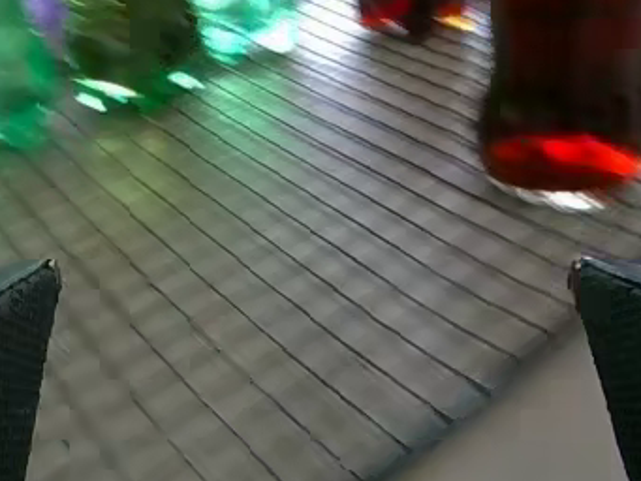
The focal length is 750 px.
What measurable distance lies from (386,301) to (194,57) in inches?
6.27

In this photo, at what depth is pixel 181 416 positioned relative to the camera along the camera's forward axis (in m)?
0.17

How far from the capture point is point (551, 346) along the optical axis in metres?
0.19

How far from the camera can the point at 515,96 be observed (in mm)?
225

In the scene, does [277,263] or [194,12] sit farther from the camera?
[194,12]

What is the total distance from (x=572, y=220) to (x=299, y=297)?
8.5 cm

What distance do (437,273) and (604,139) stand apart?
65 millimetres

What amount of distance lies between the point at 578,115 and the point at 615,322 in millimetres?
141

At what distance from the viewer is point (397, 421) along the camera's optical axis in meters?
0.17

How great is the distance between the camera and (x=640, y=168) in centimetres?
23.6

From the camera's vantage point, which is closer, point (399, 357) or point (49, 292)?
point (49, 292)

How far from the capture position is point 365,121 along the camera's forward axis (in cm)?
28.7

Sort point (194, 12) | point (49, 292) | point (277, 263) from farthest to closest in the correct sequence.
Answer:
point (194, 12) → point (277, 263) → point (49, 292)

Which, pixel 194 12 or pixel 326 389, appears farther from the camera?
pixel 194 12

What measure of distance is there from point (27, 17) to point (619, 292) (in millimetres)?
238

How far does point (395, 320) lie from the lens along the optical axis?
0.20 m

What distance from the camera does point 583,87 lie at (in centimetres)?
21.5

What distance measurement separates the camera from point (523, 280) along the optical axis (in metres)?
0.21

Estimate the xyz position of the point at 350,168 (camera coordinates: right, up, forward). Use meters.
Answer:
(0.010, 0.025, 0.260)

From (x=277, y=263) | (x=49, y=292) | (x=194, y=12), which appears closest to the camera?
(x=49, y=292)

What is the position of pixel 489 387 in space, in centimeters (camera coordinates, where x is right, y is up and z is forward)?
(3.9, -3.4, 17.7)

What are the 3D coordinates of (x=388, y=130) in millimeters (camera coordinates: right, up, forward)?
(25, 41, 280)

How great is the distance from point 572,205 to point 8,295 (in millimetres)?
189
